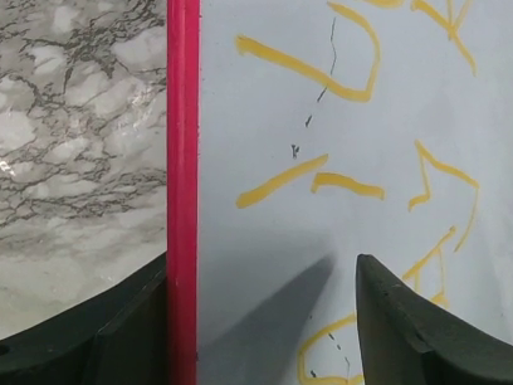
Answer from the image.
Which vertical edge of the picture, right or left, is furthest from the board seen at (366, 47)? Left
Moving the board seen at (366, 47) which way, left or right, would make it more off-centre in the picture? Right
